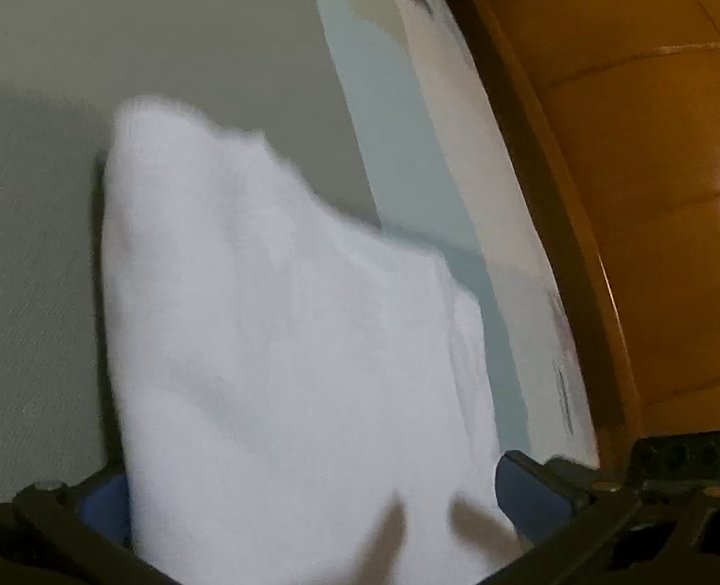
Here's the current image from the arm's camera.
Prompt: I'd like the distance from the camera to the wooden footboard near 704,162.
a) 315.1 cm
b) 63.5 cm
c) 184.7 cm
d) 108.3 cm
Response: b)

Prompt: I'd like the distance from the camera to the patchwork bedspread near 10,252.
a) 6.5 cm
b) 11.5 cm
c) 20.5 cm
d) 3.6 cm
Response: b)

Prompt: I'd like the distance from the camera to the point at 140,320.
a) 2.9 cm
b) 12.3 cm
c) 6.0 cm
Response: b)

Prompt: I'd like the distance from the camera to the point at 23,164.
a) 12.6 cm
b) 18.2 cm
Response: a)

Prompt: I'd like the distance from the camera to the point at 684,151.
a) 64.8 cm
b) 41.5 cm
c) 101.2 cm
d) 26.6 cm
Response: a)

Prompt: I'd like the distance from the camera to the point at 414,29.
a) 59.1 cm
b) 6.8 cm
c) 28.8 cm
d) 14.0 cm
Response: a)

